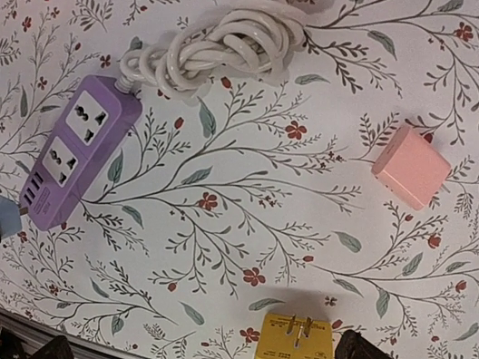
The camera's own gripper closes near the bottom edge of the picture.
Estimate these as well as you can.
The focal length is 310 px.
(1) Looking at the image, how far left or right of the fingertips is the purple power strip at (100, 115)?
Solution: 7.9 centimeters to the left, roughly.
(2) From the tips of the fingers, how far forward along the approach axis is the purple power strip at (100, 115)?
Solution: About 17.3 centimeters.
